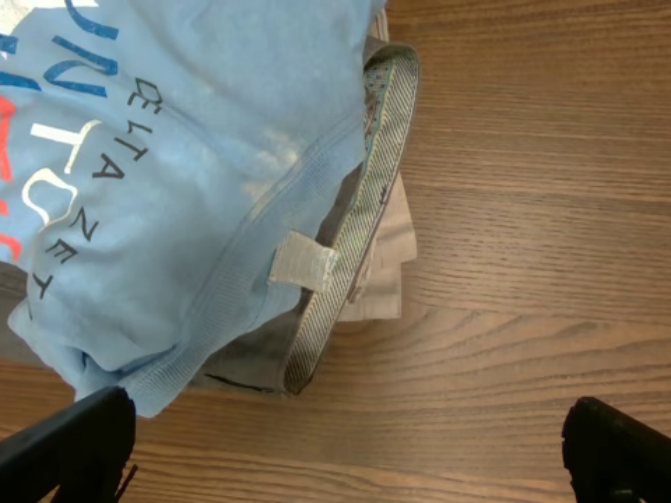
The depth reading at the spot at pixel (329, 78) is 20.1 centimetres.
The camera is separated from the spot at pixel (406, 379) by 33.2 centimetres.
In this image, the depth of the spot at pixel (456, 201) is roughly 33.2 centimetres.
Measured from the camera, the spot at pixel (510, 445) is 32.5 centimetres away.
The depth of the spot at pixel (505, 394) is 32.6 centimetres.
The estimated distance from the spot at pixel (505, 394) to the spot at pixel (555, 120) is 20.4 centimetres.
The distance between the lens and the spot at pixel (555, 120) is 32.7 centimetres.
